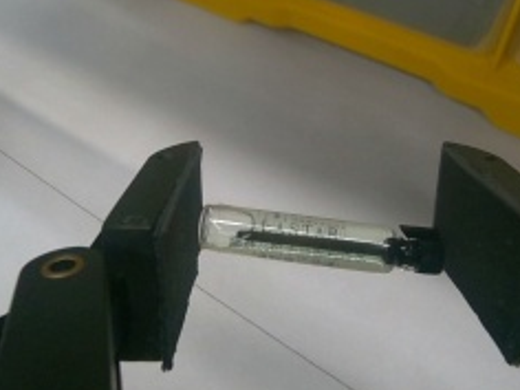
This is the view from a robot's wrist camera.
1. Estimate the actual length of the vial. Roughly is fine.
3 cm
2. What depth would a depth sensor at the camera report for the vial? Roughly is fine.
9 cm
